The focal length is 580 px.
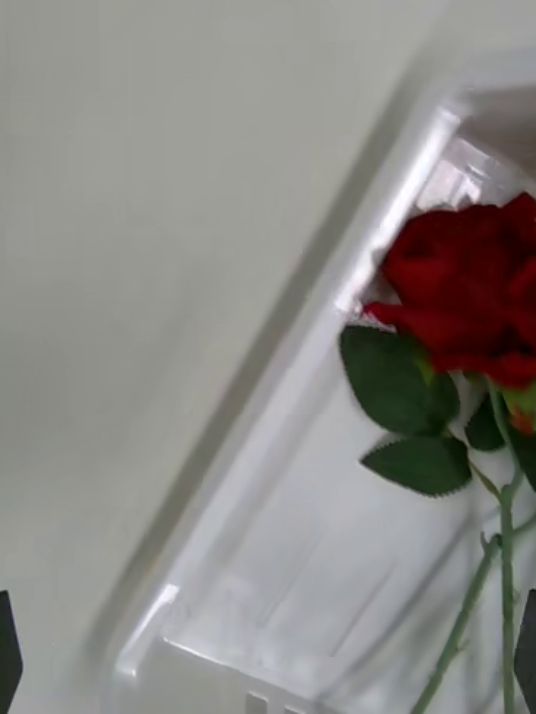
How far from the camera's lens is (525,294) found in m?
0.21

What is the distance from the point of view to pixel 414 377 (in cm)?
28.1

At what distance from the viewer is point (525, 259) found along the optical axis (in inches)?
8.63

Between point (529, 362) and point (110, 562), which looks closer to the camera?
point (529, 362)

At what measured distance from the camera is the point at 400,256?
24.1cm

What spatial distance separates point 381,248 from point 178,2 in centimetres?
14.5

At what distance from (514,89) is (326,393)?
16.2 cm

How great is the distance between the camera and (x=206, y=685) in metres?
0.33

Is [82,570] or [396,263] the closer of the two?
[396,263]

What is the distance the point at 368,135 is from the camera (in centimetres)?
27.2

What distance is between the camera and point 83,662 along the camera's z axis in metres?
0.35

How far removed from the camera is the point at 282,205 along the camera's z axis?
0.28 meters

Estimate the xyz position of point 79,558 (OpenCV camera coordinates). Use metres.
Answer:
(-0.106, 0.113, 0.326)

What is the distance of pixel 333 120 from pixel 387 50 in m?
0.04

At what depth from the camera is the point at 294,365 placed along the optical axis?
261 mm

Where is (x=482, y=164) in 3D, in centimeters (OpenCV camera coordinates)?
(9.7, -8.8, 25.7)

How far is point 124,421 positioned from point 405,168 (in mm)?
187

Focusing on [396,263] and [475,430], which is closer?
[396,263]

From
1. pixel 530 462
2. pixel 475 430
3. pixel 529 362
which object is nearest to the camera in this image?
pixel 529 362

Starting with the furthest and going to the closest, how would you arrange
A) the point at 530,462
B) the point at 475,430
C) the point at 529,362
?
1. the point at 475,430
2. the point at 530,462
3. the point at 529,362

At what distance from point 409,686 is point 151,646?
0.16 meters

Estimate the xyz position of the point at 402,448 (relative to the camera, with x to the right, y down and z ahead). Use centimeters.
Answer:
(6.9, 4.7, 29.8)

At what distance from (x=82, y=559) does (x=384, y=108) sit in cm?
28.9
